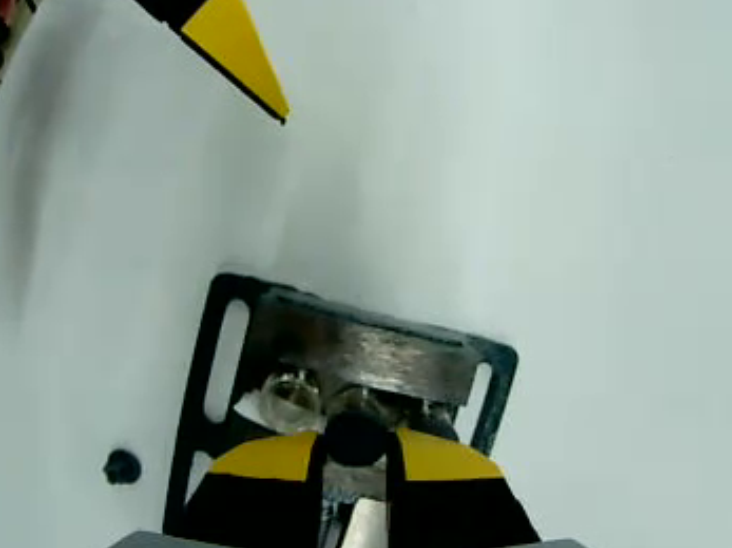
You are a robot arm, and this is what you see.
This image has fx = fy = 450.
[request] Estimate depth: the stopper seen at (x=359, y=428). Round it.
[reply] It's roughly 12 cm from the lens.
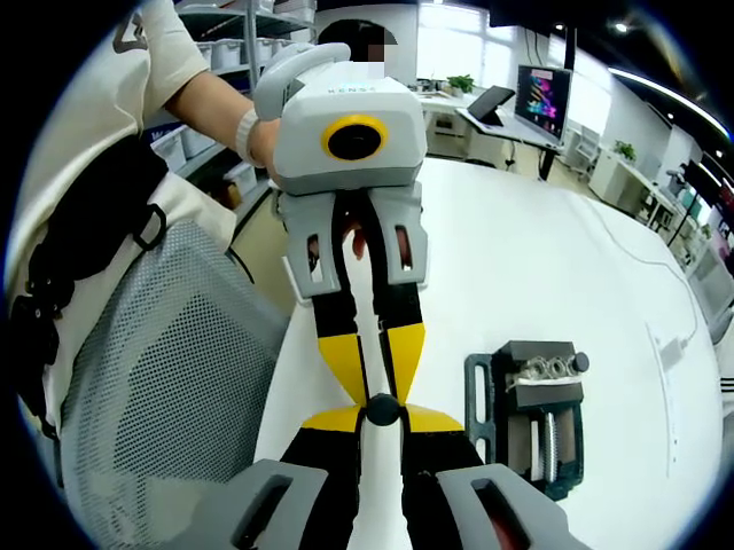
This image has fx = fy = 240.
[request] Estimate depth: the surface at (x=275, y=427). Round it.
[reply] It's roughly 18 cm from the lens.
